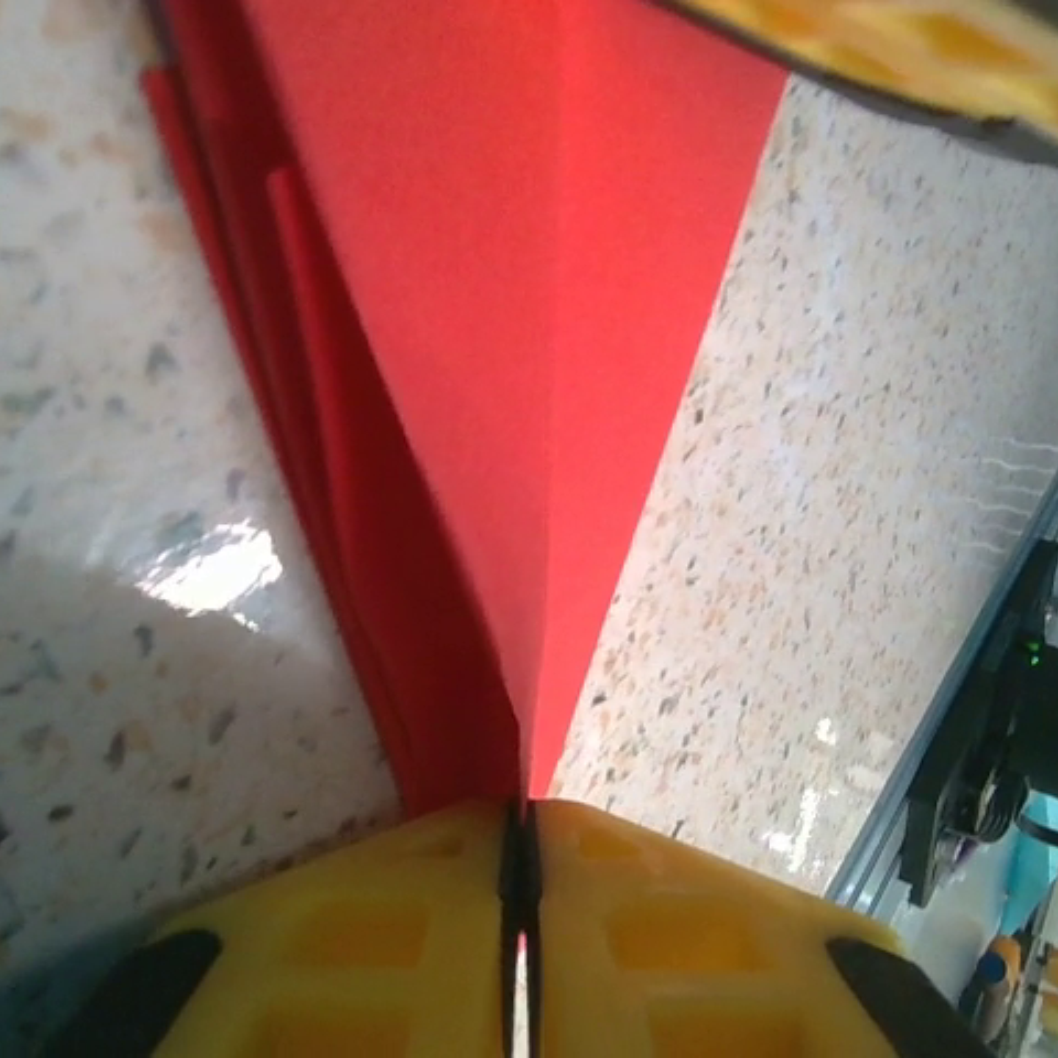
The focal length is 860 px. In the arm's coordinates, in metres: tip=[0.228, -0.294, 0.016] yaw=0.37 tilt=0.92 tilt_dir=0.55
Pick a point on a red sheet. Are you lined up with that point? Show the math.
Red sheet: pixel (468, 210)
Spot straight below the gripper: (473, 817)
Gap right in the picture ≈ -0.003 m
Gap up in the picture ≈ 0.064 m
Picture right, in the arm's axes = (cos(yaw), sin(yaw)) = (cos(0.37), sin(0.37)) = (0.932, 0.362)
Picture up, in the arm's axes = (-sin(yaw), cos(yaw)) = (-0.362, 0.932)
Move = gap right × picture right + gap up × picture up = -0.003 × (0.932, 0.362) + 0.064 × (-0.362, 0.932) = (-0.026, 0.059) m
New position = tip + move = (0.228, -0.294) + (-0.026, 0.059) = (0.202, -0.235) m
Length of the move = √((-0.026)² + 0.059²) = 0.064 m
Lined up (within 0.02 m)? 0.064 ≥ 0.02, so no
